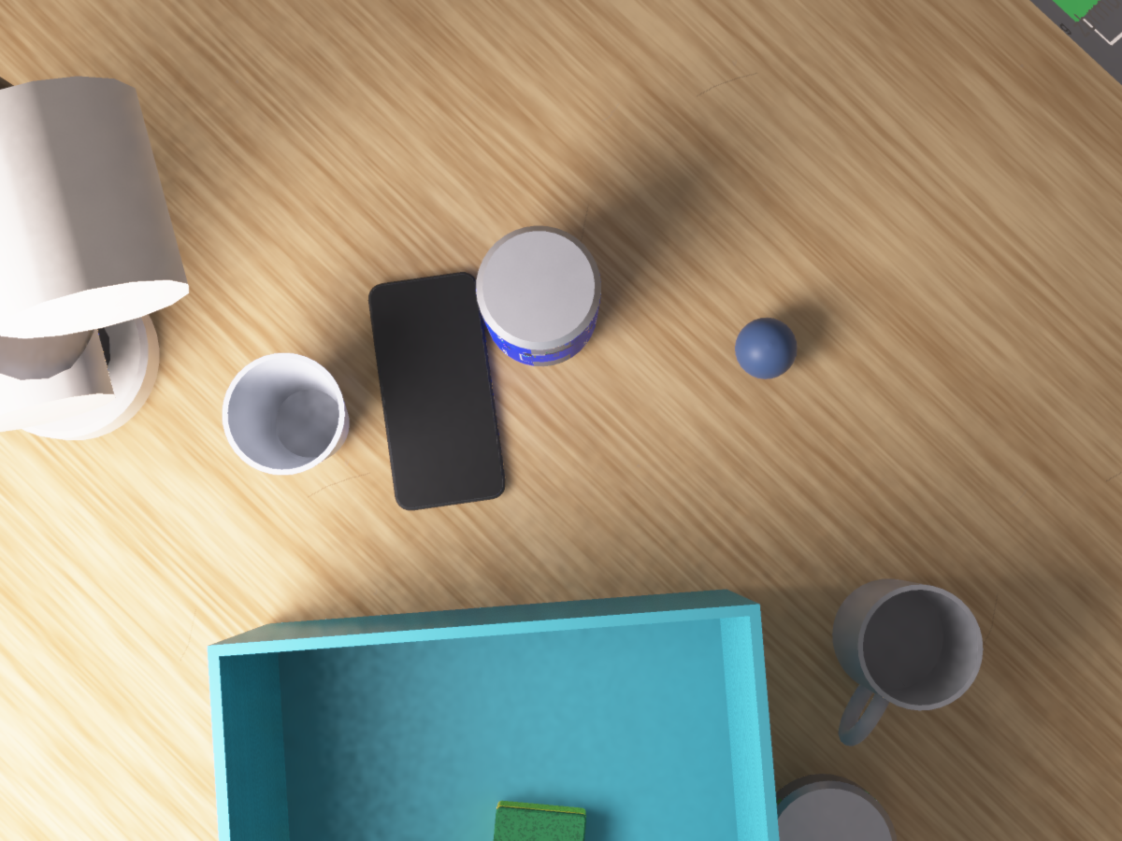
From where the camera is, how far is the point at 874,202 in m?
1.015

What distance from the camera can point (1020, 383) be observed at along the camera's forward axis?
100.7cm

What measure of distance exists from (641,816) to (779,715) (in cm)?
11.0

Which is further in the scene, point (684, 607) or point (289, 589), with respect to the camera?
point (289, 589)

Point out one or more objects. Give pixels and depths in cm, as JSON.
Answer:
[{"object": "mug", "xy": [903, 650], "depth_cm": 99.2}, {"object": "ball", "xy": [766, 348], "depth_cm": 96.9}]

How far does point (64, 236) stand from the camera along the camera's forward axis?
2.065 ft

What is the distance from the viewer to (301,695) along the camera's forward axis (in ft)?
3.256

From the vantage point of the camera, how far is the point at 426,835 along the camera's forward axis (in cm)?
98.7

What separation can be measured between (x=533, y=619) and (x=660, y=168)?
33.5cm

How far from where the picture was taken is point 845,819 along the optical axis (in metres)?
0.955

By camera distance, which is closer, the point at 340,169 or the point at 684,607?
the point at 684,607

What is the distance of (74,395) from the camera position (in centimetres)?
88.0

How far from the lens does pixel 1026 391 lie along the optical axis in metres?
1.007

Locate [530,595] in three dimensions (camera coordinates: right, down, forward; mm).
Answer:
(-20, 114, 999)

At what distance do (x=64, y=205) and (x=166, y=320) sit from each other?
385 millimetres

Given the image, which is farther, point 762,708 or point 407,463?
point 407,463

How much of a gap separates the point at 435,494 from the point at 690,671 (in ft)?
0.660

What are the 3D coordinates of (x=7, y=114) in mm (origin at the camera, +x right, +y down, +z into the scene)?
(-229, -126, 632)
